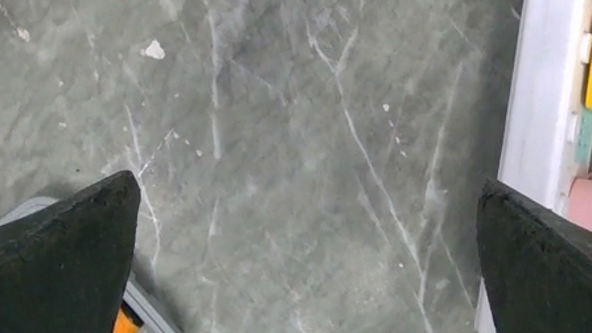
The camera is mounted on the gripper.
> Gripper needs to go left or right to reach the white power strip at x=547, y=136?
Right, I think.
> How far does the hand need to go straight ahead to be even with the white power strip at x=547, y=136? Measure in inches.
I'd say 3.6 in.
